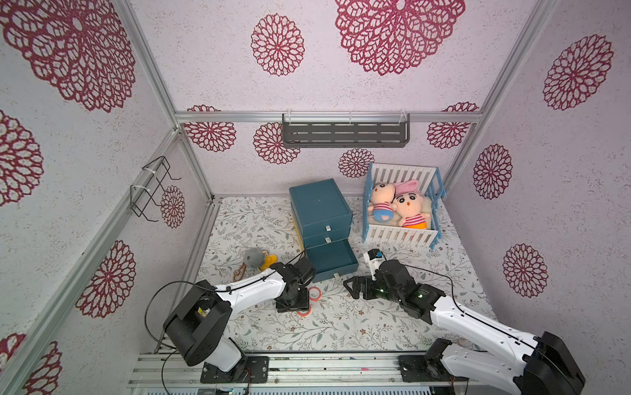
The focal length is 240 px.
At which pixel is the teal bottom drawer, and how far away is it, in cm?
(338, 253), 102.2 cm
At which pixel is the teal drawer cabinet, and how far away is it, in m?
(323, 215), 0.869 m
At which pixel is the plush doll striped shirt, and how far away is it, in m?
(408, 205), 1.007 m
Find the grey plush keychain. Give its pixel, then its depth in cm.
(253, 258), 92.9 cm
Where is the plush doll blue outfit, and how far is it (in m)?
(383, 195), 1.047 m
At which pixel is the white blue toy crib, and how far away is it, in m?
(430, 181), 1.103 m
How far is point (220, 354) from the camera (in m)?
0.562
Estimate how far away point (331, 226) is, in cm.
87.4
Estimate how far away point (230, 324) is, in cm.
85.1
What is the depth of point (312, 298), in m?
0.904
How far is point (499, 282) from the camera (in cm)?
90.7
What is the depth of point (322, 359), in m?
0.786
